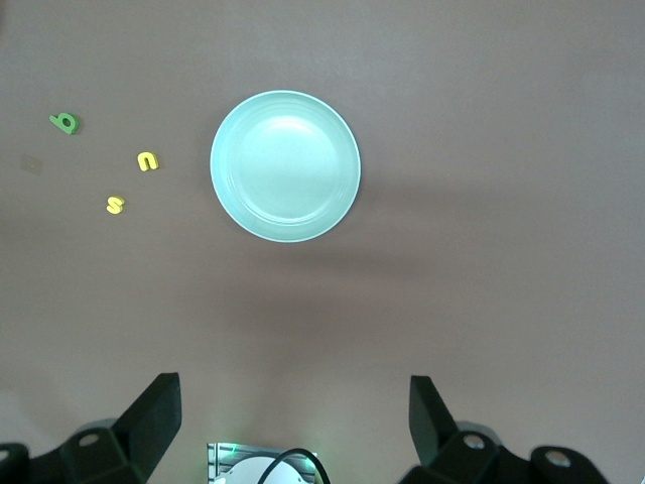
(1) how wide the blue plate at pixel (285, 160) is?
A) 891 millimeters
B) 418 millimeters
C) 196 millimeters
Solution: C
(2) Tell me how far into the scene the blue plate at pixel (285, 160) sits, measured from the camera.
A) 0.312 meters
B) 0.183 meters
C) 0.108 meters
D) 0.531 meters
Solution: D
